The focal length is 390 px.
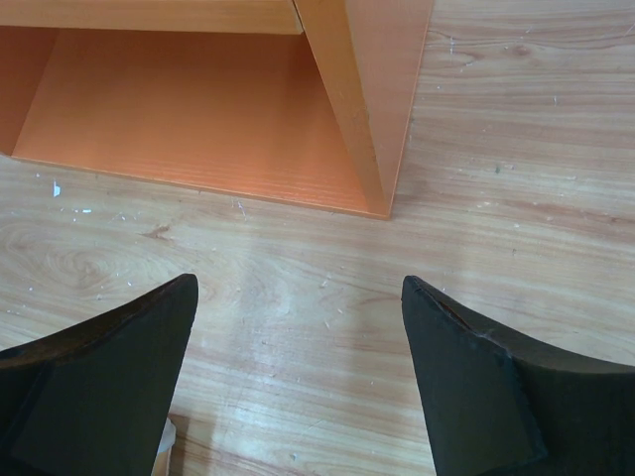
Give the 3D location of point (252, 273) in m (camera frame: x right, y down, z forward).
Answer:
(-0.044, 0.027, 0.274)

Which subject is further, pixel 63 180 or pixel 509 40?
pixel 63 180

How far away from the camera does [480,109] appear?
0.26m

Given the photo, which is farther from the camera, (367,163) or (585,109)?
(585,109)

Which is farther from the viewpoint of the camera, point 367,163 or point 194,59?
point 194,59

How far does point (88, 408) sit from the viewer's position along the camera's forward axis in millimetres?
79

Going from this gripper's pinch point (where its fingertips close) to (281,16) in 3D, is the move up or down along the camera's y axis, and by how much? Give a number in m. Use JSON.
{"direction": "up", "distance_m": 0.071}

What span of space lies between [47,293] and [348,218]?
0.831ft

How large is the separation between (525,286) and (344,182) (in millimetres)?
129

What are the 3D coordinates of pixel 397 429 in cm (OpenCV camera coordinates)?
(4.9, 11.6, 22.9)

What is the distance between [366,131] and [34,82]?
35.9 centimetres

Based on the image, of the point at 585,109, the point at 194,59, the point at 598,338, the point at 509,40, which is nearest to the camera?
the point at 598,338

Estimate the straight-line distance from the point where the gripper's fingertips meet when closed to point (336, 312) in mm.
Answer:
111

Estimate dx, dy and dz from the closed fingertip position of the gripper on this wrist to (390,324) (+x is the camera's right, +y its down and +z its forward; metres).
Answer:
(0.054, 0.037, 0.095)

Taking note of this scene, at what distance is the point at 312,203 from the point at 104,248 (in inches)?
6.92

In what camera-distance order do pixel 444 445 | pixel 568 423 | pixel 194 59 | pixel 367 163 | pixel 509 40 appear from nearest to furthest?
1. pixel 568 423
2. pixel 444 445
3. pixel 367 163
4. pixel 509 40
5. pixel 194 59

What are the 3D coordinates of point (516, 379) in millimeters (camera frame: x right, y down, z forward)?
(35, 25, 66)

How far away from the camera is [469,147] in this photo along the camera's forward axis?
0.843ft

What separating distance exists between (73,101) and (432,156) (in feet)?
1.01

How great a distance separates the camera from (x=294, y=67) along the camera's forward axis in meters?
0.29

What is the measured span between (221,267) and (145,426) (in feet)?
0.59

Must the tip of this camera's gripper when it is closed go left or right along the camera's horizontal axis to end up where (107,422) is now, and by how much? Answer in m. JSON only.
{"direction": "left", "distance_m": 0.041}

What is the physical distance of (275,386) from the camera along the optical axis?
252mm

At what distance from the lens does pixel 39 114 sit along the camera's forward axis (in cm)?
34.4

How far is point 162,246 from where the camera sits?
29.6cm

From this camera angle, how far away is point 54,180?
1.107 feet

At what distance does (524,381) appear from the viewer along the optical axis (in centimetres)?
6.4
